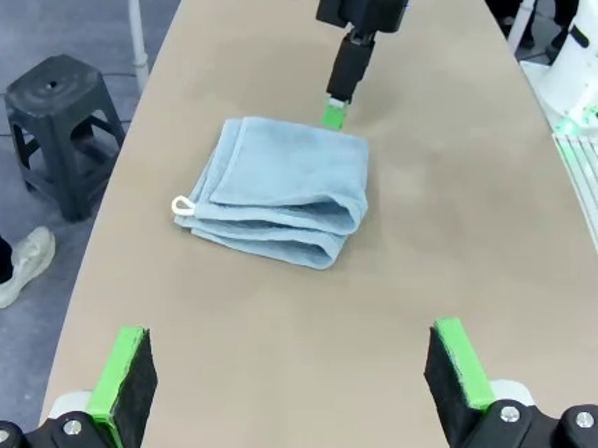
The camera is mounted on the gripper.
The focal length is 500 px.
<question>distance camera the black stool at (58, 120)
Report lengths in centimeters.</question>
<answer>about 126.8 cm</answer>
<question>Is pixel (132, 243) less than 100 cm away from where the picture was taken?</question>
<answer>yep</answer>
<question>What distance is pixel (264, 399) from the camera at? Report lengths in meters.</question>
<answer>about 0.419 m</answer>
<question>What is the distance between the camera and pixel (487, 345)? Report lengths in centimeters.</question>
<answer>about 46.6 cm</answer>
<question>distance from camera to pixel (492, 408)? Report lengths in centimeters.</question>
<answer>about 9.6 cm</answer>
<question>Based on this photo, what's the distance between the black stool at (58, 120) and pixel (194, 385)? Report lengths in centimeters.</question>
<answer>about 111.6 cm</answer>
